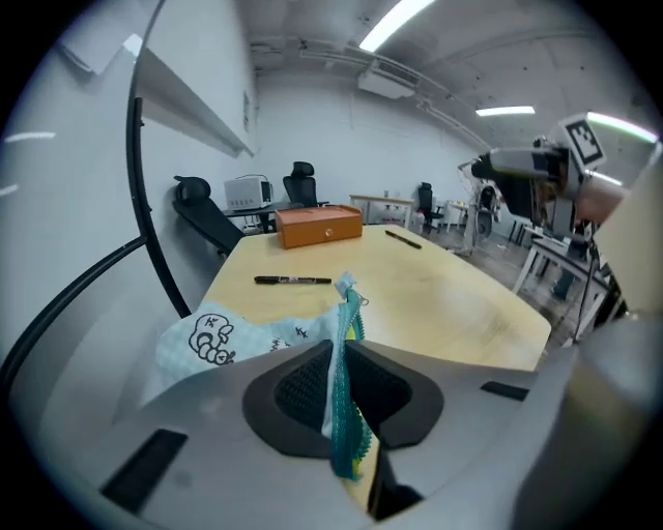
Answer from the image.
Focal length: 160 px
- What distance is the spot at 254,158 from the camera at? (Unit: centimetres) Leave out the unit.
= 220.3
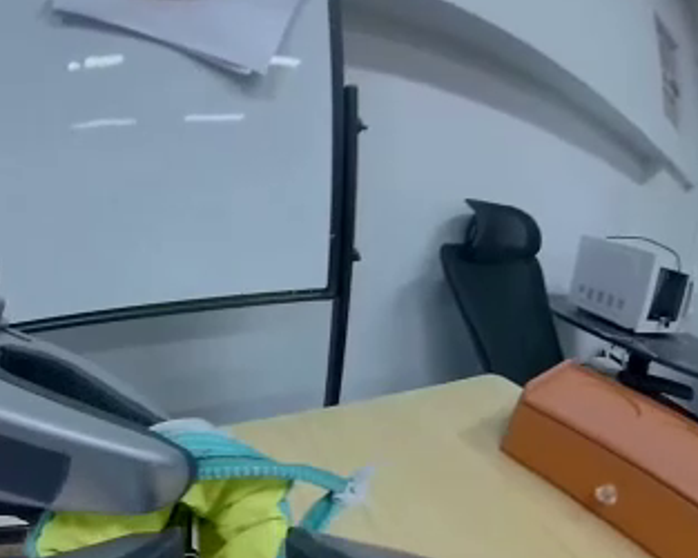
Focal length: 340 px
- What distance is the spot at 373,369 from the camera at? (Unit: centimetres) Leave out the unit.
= 103.6
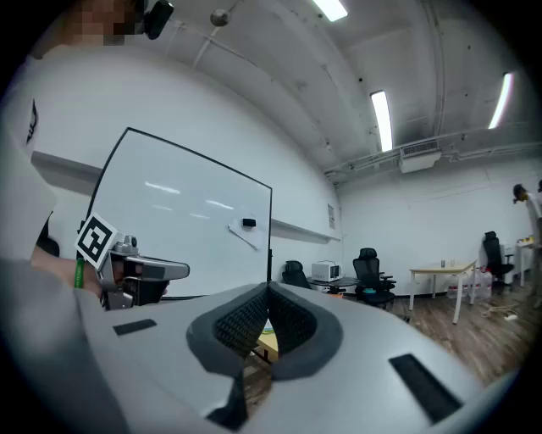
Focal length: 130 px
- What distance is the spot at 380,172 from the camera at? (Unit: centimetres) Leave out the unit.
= 262.1
